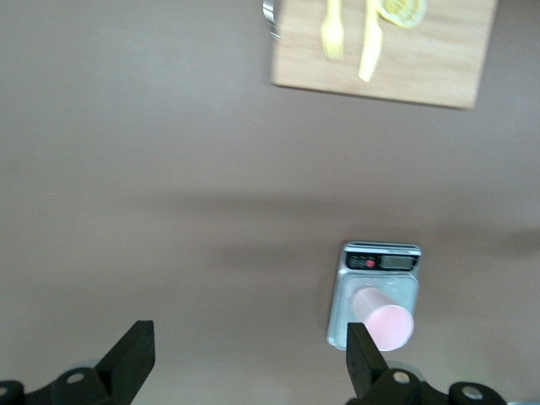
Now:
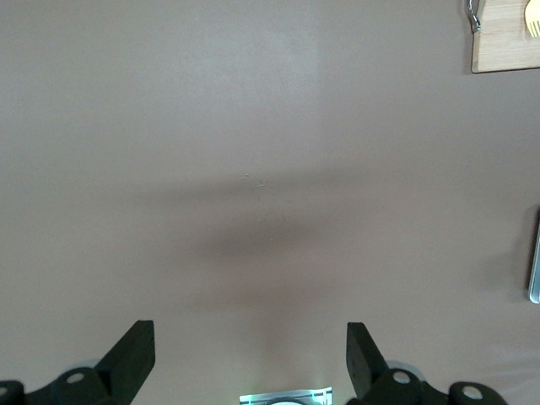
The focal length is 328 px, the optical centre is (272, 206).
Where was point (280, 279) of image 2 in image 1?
[40, 285]
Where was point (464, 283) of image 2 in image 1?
[262, 316]
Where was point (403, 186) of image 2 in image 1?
[192, 198]
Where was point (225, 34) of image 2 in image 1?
out of view
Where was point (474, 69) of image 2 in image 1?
[273, 81]
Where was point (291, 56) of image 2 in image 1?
[54, 22]
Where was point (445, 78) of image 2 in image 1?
[241, 85]
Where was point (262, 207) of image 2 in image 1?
[16, 196]
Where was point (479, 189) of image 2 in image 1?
[279, 213]
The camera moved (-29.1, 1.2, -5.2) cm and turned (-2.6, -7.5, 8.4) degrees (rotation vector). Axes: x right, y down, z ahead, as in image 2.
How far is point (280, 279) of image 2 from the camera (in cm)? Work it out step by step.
Match in image 1: (40, 285)
Lens distortion: small
With the camera's turn undone = (40, 285) rotated by (2.6, 7.5, -8.4) degrees = (113, 291)
Shift in x = 113 - 280 = -167 px
Pixels from centre = 113 - 272 = -159 px
Depth = (focal length * move right - pixels from centre * move ahead) / shift = (328 * (-29.1) - (-159) * (-5.2)) / (-167) = (-9544.8 - 826.8) / (-167) = -10371.6 / (-167) = 62.1 cm
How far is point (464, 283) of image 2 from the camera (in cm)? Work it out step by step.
Match in image 1: (262, 316)
Lens distortion: small
With the camera's turn undone = (262, 316) rotated by (2.6, 7.5, -8.4) degrees = (320, 298)
Shift in x = 320 - 464 = -144 px
Pixels from centre = 320 - 272 = 48 px
Depth = (focal length * move right - pixels from centre * move ahead) / shift = (328 * (-29.1) - 48 * (-5.2)) / (-144) = (-9544.8 - (-249.6)) / (-144) = -9295.2 / (-144) = 64.6 cm
